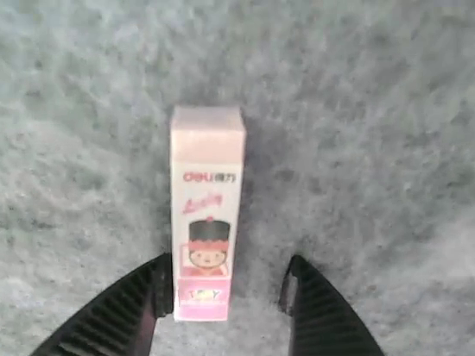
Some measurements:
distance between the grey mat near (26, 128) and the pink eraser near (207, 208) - 0.05 meters
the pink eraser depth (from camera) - 0.09 meters
